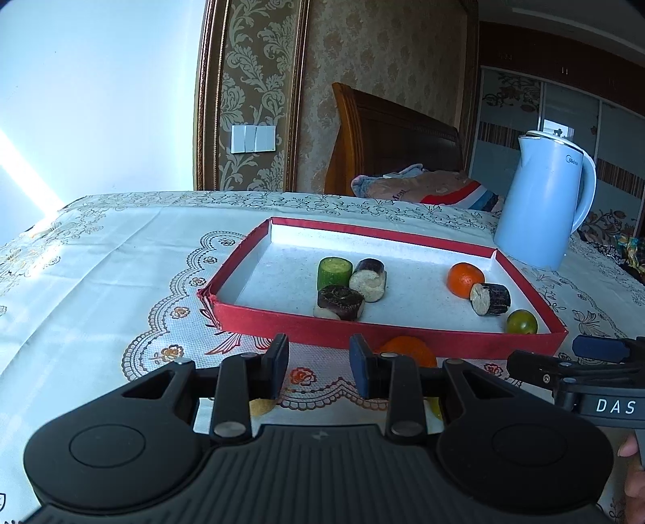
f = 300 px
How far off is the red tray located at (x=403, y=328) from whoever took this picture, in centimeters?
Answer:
about 20.6 centimeters
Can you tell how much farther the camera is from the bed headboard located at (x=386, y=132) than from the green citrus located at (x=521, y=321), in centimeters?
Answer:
about 114.4 centimeters
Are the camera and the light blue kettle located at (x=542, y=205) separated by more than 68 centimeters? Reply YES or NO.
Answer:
NO
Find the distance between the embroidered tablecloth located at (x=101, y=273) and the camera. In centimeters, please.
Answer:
about 28.1 centimeters
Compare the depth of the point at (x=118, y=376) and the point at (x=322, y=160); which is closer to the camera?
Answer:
the point at (x=118, y=376)
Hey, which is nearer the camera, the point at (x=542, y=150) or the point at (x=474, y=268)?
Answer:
the point at (x=474, y=268)
